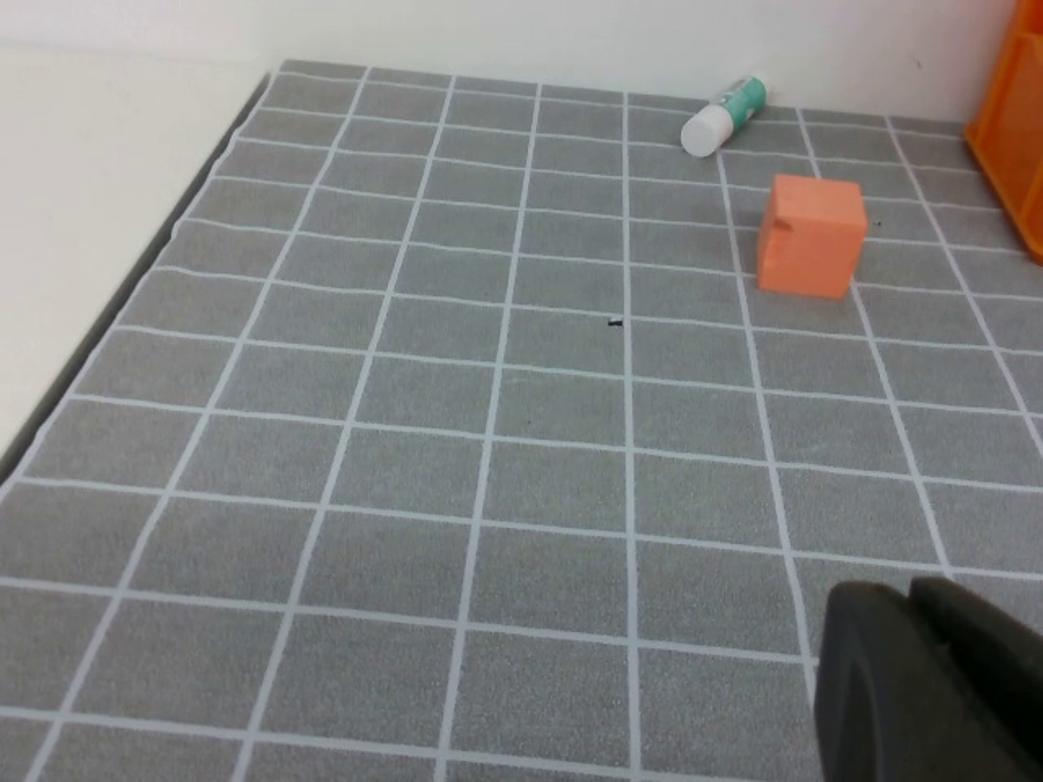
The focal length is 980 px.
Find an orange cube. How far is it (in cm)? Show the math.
Pixel: (817, 224)
Opposite edges: (805, 293), (820, 180)
Size in the image = √((820 - 805)² + (293 - 180)²) = 114 px
Actual size ≈ 4.9 cm
Depth = focal length × actual size / size in the image = 980 × 4.9 / 114 = 42.1 cm
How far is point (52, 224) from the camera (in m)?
0.448
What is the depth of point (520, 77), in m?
0.586
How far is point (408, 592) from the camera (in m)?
0.300
